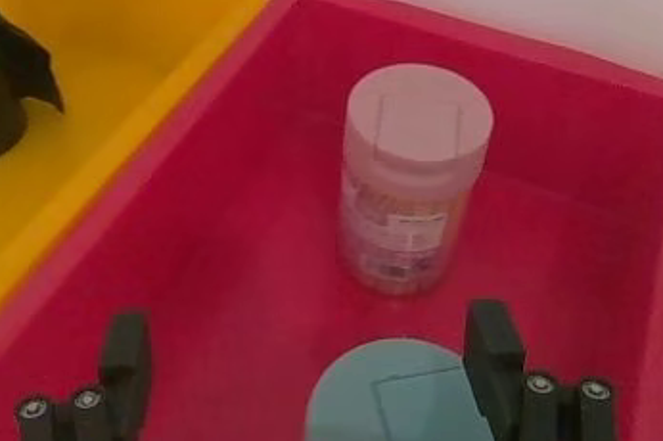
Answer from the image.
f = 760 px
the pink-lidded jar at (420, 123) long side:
0.087 m
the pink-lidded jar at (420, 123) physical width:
0.045 m
